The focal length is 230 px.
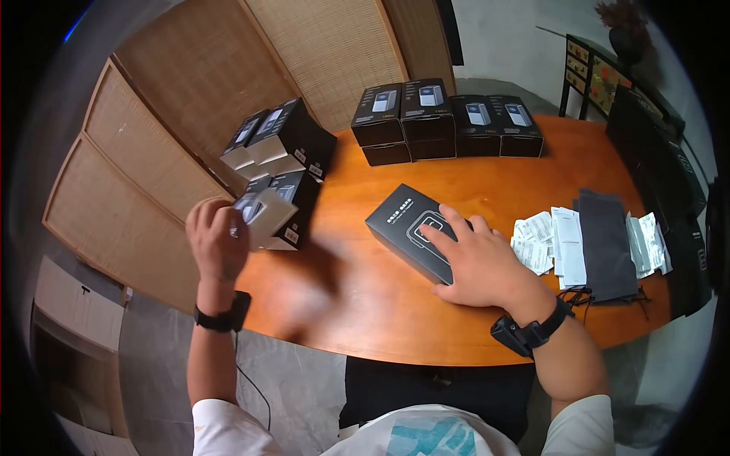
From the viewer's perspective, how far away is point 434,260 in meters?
0.32

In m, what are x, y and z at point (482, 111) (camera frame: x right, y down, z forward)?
(0.268, -0.290, 0.438)

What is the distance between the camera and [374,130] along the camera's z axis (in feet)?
1.43

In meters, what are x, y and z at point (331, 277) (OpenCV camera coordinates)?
(-0.068, 0.077, 0.436)

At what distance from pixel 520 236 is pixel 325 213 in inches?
15.66

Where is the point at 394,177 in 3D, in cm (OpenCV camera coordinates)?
(6.0, -13.0, 50.2)

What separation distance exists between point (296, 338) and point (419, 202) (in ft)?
1.09

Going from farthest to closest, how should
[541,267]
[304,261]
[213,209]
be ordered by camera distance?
[304,261] → [541,267] → [213,209]

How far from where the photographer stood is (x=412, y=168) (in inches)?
19.55

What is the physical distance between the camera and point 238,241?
0.964 ft

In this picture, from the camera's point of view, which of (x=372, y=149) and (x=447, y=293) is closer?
(x=447, y=293)

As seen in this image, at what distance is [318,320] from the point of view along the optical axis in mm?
403

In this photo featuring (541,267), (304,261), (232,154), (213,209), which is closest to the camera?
(213,209)

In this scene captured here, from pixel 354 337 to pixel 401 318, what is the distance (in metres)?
0.09

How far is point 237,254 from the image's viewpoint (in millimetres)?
292

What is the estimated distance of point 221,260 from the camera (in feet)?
0.88

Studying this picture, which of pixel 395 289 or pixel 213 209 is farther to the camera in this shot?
pixel 395 289

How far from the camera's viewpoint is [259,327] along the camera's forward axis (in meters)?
0.42

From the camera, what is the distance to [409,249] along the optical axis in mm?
348

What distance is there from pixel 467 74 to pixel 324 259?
104.94 inches

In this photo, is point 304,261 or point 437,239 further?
point 304,261

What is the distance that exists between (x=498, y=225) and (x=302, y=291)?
1.276ft

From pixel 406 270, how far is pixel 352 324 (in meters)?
0.13
